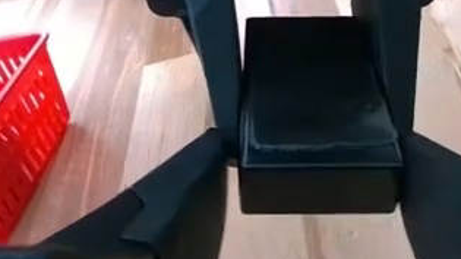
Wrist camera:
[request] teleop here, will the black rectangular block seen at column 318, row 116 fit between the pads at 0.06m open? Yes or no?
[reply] yes
